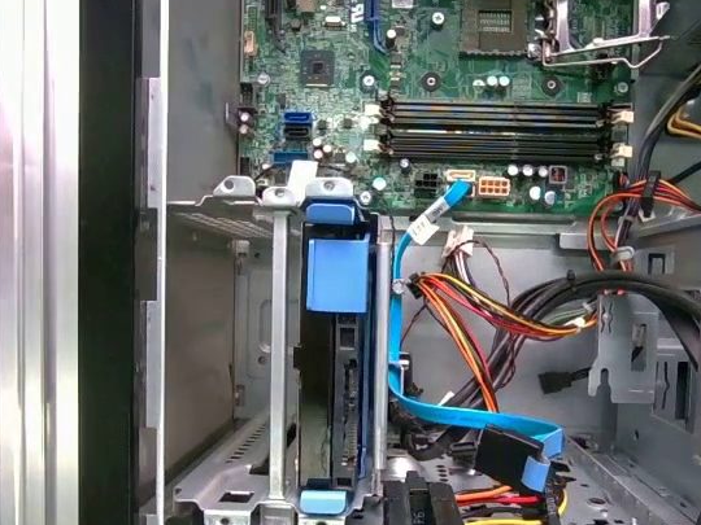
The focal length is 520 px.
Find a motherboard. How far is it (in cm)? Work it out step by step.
Pixel: (417, 91)
Edge pixels: (240, 99), (628, 102)
Span in pixels = √((628 - 240)² + (102 - 99)²) = 388 px
Physical span ≈ 24.5 cm
Depth = focal length · physical span / span in pixels = 520 · 24.5 / 388 = 32.8 cm
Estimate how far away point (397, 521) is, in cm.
12.6
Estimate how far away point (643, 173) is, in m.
0.32
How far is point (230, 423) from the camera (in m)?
0.32
